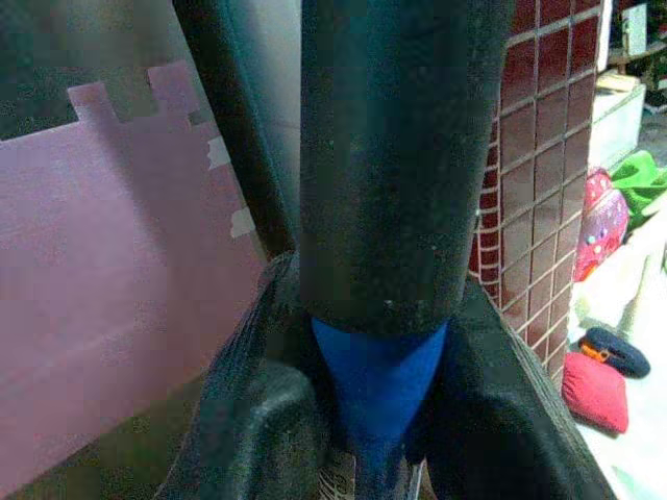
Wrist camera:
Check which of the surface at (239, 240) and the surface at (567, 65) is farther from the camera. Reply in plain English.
Looks like the surface at (239, 240).
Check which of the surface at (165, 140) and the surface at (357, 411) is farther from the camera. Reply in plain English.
Looks like the surface at (165, 140).
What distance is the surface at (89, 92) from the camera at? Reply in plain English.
The camera is 45.6 centimeters from the surface at (89, 92).
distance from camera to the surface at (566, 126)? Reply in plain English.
Looks like 40.0 centimeters.
